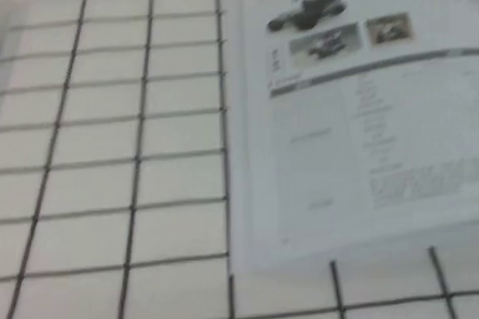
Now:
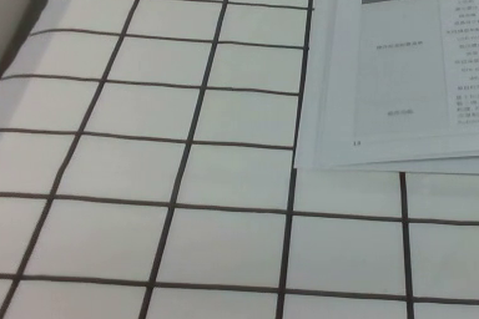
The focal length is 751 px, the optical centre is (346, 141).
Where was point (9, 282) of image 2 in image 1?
out of view
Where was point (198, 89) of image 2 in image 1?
[128, 210]
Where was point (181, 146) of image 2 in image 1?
[119, 272]
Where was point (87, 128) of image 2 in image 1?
[28, 270]
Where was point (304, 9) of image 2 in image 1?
[218, 111]
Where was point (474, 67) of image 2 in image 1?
[383, 148]
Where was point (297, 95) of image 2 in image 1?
[223, 200]
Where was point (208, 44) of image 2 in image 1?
[131, 163]
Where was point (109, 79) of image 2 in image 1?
[40, 215]
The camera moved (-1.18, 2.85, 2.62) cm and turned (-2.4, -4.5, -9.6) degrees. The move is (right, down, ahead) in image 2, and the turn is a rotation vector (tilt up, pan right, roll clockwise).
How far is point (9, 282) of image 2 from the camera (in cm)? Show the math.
Same point in image 1: out of view, so can't triangulate
Estimated depth ≈ 27.8 cm
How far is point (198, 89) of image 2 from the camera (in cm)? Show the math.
Same point in image 1: (128, 210)
Lens distortion: small
With the camera's turn undone = (128, 210) rotated by (2.4, 4.5, 9.6) degrees = (185, 146)
Parallax in y = 146 - 89 = 57 px
Pixels from centre = 146 - 141 = 5 px
Depth = (focal length * move down - pixels from centre * move ahead) / parallax = (751 * 2.85 - 5 * 2.62) / 57 = (2140.35 - 13.1) / 57 = 2127.25 / 57 = 37.3 cm
